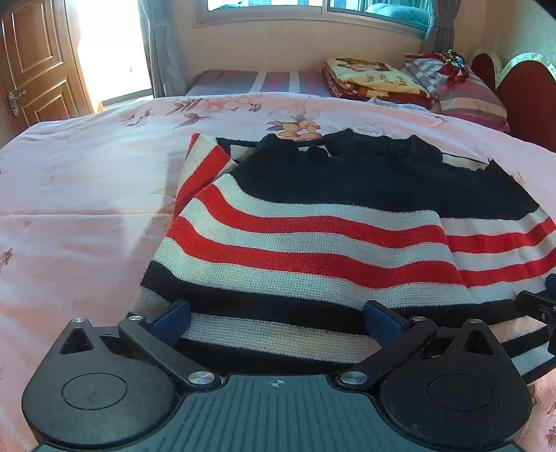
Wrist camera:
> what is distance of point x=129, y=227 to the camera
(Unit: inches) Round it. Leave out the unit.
9
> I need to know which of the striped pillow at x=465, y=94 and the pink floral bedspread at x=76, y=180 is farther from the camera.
striped pillow
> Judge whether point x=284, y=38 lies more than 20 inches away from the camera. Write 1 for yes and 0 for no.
1
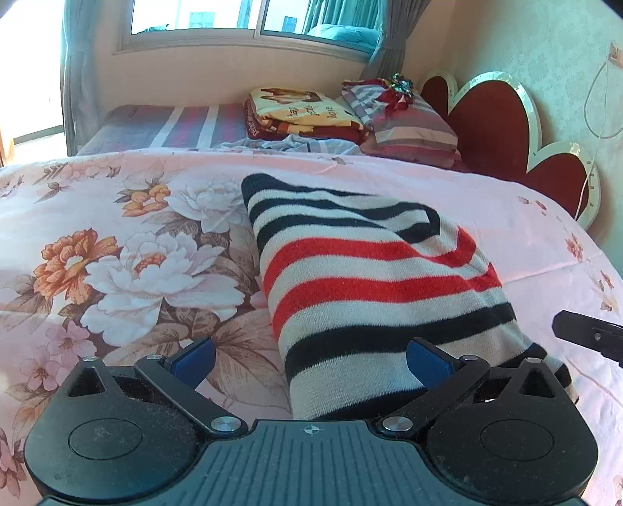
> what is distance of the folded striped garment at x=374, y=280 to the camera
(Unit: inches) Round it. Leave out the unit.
8
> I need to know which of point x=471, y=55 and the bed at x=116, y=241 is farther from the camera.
point x=471, y=55
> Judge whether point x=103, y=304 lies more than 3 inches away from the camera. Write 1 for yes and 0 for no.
1
